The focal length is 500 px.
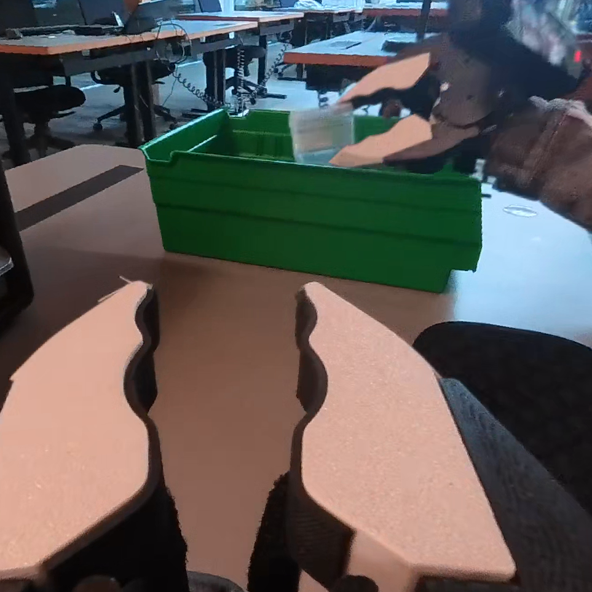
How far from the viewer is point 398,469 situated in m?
0.076

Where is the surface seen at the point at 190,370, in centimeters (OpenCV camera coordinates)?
(-7.5, 5.2, 32.7)

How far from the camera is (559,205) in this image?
0.426 metres

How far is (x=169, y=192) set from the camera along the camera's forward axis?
44.6cm

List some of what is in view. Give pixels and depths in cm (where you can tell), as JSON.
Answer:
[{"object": "green bin", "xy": [310, 240], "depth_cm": 44.2}, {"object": "clear drawer", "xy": [319, 131]}, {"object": "brown table", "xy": [533, 297], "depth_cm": 44.9}]

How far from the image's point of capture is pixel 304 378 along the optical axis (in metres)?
0.106

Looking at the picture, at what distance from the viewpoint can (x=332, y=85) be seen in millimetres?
1908

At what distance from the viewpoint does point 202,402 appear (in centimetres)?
30.1

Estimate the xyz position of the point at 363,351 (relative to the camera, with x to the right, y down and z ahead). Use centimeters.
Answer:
(1.2, 1.2, 10.2)

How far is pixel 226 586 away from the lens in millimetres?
184

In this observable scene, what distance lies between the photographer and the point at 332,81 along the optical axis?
189.8cm
